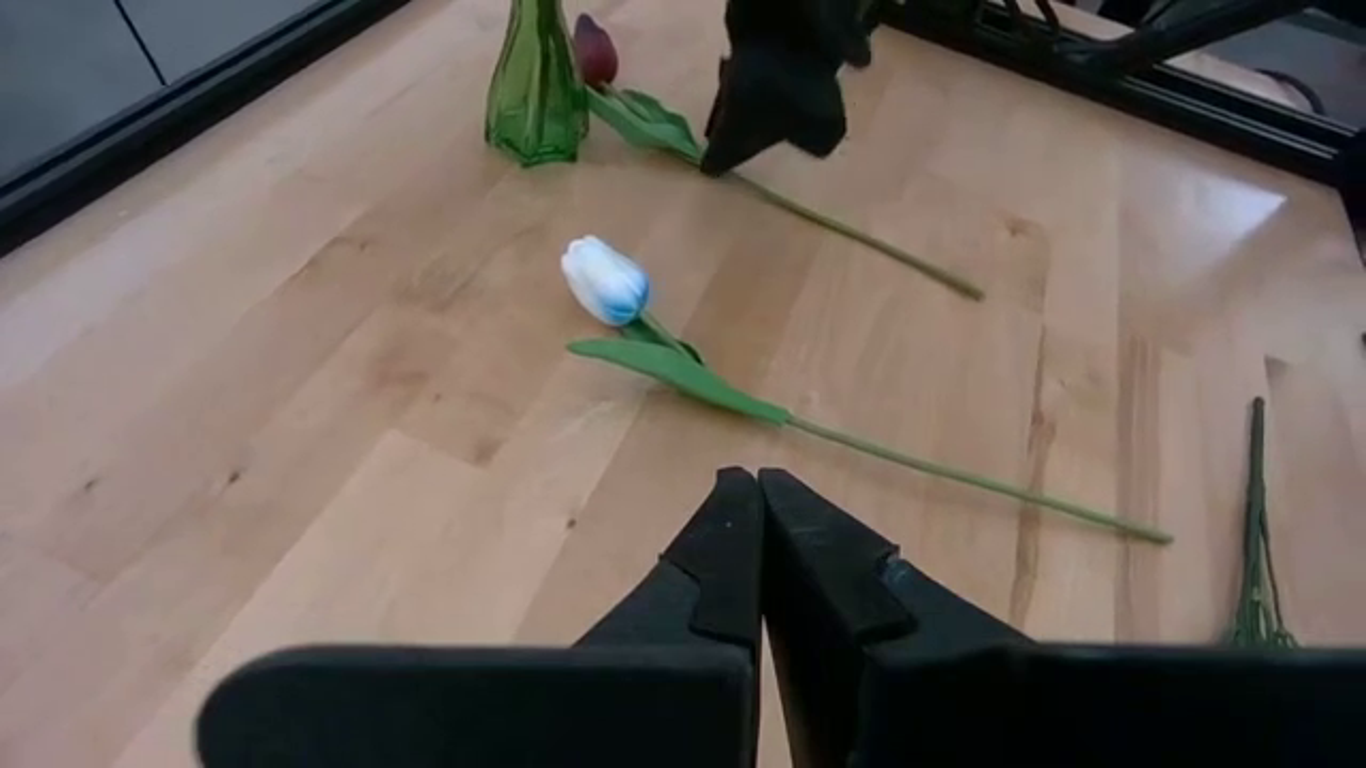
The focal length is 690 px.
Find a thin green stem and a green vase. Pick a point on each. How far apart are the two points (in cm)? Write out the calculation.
Thin green stem: pixel (1149, 534), depth: about 33.5 cm
Green vase: pixel (538, 99), depth: about 40.2 cm
Offset in the image plane: about 39.5 cm
Depth offset = 40.2 - 33.5 = 6.7 cm
Straight-line distance = sqrt(offset in the image plane^2 + depth offset^2) = sqrt(39.5^2 + 6.7^2) = 40.1 cm
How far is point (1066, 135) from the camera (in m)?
0.544
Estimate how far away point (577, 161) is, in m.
0.430
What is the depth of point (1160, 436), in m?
0.376
